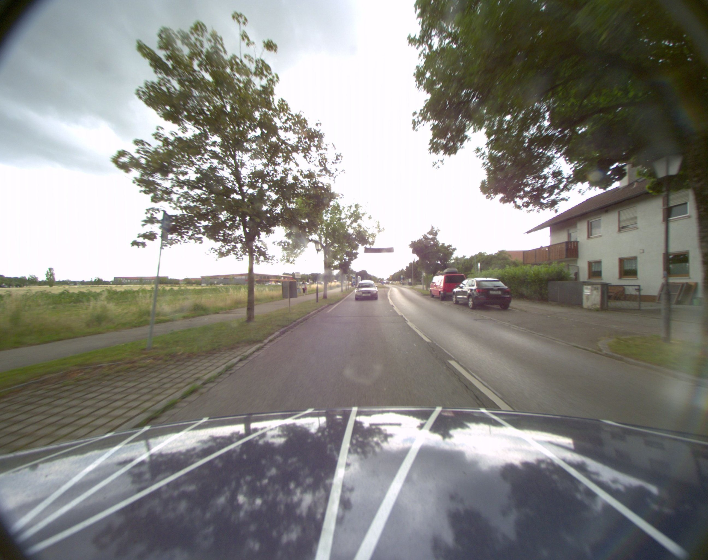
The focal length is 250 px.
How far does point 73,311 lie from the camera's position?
567 inches

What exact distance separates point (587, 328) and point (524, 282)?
29.7ft

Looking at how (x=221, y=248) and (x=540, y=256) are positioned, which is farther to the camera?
(x=540, y=256)

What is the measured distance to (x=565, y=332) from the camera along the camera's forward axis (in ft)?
25.3

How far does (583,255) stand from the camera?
17297 mm

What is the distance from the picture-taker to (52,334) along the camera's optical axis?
6.91 m

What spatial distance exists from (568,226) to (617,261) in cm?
580

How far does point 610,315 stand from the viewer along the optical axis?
404 inches

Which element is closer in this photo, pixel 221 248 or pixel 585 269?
pixel 221 248

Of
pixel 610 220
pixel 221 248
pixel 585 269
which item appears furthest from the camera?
pixel 585 269

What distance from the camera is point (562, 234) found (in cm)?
2018

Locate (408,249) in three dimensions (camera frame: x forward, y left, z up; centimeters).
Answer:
(2669, -571, 359)

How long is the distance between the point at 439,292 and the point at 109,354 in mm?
17424

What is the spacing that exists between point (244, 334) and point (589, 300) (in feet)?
47.7

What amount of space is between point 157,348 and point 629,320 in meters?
15.1

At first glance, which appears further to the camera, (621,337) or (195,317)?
(195,317)

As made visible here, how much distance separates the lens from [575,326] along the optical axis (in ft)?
27.7

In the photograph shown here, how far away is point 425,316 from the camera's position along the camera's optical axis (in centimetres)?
1113

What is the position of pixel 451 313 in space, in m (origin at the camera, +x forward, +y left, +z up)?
(12.30, -4.76, -1.50)

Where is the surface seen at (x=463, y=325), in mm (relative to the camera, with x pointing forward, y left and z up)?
(9050, -3918, -1549)

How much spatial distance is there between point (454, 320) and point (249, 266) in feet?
26.3

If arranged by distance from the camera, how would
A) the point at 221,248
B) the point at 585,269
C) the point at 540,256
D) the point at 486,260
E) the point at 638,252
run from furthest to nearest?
the point at 486,260
the point at 540,256
the point at 585,269
the point at 638,252
the point at 221,248

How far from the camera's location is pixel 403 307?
47.7 ft
